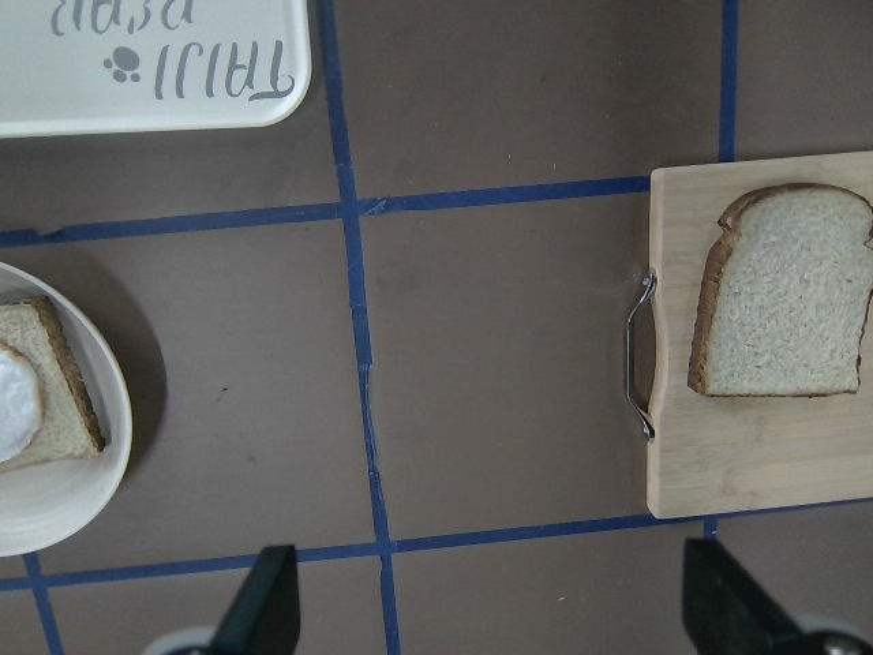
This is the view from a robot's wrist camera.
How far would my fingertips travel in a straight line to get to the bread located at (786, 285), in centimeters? 32 cm.
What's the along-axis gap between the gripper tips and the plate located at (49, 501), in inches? 10 in.
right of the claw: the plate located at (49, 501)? No.
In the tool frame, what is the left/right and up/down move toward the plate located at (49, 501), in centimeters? Left: 27 cm / down: 9 cm.
